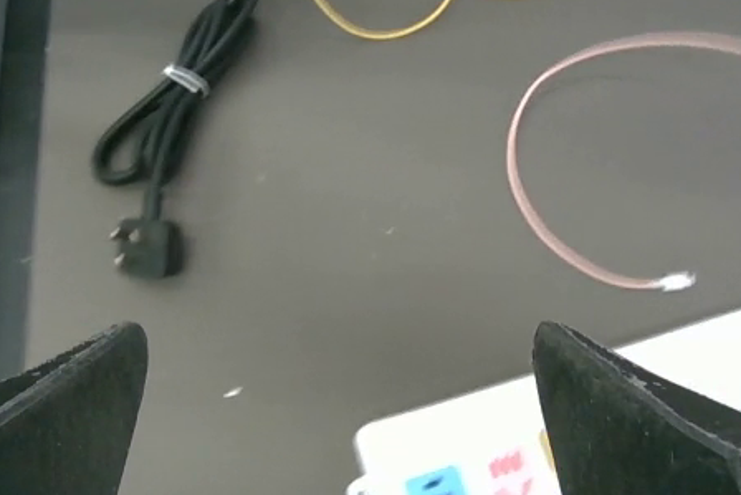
[request] Rotate this picture by 180°. Which side is the plug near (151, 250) on relative to the power strip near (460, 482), right or left?
[reply] right
[request] An arm moving in from the image's left side grabs the first object it reaches horizontally. Which is it, the plug or the power strip?
[reply] the plug
[request] If you pan a magnifier upward starting at the photo's bottom edge, which of the power strip or the plug does it pass over first?
[reply] the power strip
